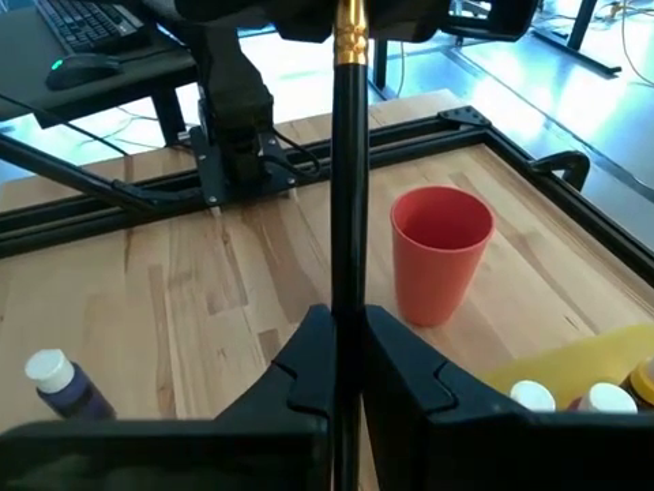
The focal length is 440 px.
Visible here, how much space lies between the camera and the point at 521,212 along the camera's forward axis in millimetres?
570

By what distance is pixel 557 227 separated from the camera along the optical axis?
548 millimetres

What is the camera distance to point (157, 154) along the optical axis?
0.697 meters

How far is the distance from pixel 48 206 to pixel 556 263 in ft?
2.107

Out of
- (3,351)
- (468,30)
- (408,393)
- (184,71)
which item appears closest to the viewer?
(408,393)

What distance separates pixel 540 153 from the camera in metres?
2.223

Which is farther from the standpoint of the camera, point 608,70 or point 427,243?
point 608,70

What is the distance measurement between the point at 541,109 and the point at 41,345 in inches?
107.53

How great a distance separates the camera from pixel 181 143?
71.0cm

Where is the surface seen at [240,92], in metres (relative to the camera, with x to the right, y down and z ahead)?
(-0.101, -0.178, 0.509)

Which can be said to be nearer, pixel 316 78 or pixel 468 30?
pixel 468 30

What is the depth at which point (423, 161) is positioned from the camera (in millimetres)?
660

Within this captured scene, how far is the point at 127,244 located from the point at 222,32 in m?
0.283

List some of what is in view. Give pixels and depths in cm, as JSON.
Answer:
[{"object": "paintbrush", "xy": [348, 179], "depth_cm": 9.4}]

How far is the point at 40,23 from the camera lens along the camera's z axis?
100.6 centimetres

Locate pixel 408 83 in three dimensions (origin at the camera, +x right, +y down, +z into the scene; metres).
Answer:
(0.514, -1.034, 2.844)

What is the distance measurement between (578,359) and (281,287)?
11.34 inches

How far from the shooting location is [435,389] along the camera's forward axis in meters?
0.064
